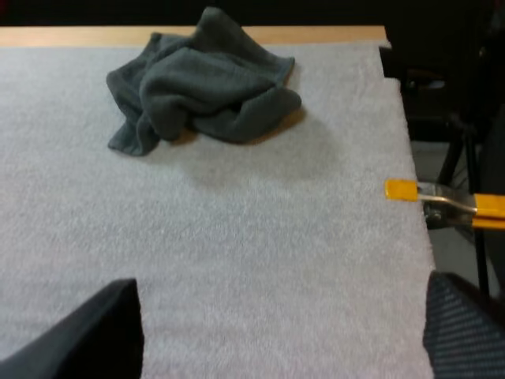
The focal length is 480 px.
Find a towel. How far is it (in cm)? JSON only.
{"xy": [211, 82], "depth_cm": 57.4}
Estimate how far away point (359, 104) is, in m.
0.640
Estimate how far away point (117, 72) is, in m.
0.673
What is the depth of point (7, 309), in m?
0.471
